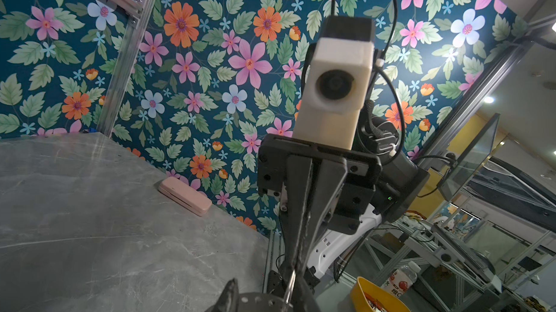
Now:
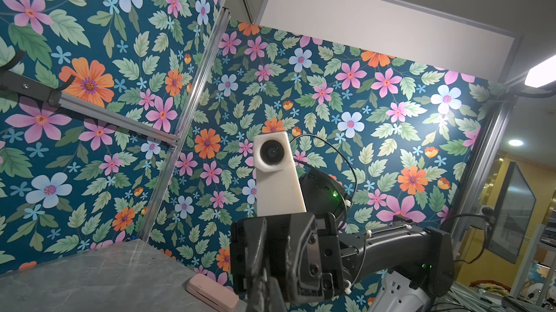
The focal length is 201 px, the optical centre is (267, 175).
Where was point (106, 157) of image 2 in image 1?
[35, 10]
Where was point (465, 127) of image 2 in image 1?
[469, 68]
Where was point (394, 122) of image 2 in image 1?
[404, 45]
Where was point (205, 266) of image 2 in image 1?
[177, 171]
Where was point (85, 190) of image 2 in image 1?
[11, 55]
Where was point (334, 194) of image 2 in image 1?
moved
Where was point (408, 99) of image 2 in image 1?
[428, 19]
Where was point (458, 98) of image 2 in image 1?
[478, 30]
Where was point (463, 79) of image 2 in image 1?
[494, 6]
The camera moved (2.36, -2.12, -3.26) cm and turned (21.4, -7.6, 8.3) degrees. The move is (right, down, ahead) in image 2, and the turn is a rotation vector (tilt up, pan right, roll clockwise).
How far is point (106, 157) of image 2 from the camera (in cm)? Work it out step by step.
In image 1: (35, 10)
Lens distortion: small, but non-square pixels can throw off triangulation
Depth ≈ 60.7 cm
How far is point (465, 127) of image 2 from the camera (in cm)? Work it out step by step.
In image 1: (469, 68)
Lens distortion: small, but non-square pixels can throw off triangulation
Depth ≈ 64.2 cm
